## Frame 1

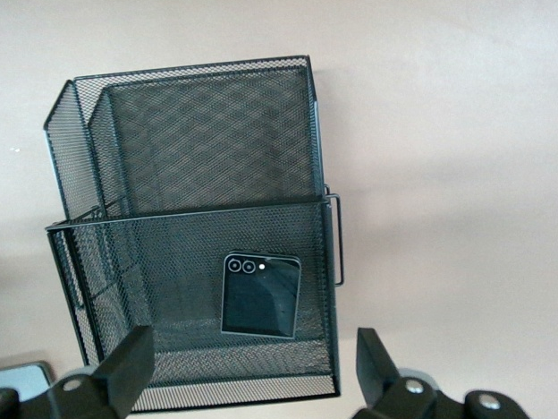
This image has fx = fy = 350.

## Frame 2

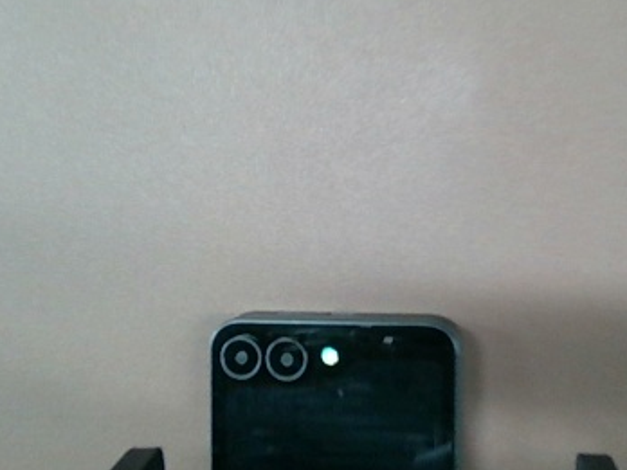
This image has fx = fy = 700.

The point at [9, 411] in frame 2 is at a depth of 0.242 meters.
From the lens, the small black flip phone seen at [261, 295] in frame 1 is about 0.328 meters away.
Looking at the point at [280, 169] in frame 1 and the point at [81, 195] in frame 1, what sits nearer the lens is the point at [81, 195] in frame 1.
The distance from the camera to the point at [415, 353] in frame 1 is 0.500 meters.
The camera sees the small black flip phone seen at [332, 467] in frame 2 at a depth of 0.198 meters.
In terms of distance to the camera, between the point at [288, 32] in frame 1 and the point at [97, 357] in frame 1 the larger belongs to the point at [288, 32] in frame 1.
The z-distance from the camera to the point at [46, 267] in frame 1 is 0.471 meters.
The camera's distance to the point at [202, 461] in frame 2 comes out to 0.226 meters.
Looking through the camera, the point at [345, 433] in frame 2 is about 0.197 meters away.
